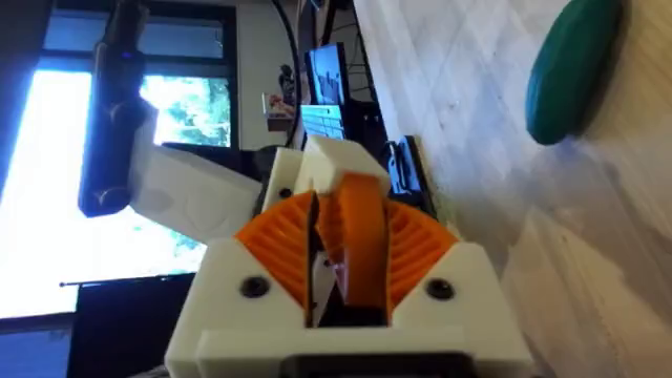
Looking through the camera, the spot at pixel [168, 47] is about 2.88 m away.
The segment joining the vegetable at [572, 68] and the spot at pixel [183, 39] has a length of 3.19 m.
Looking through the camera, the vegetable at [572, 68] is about 0.21 m away.
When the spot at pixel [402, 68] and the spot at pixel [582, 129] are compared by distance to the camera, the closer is the spot at pixel [582, 129].
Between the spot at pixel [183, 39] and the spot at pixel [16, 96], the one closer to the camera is the spot at pixel [16, 96].
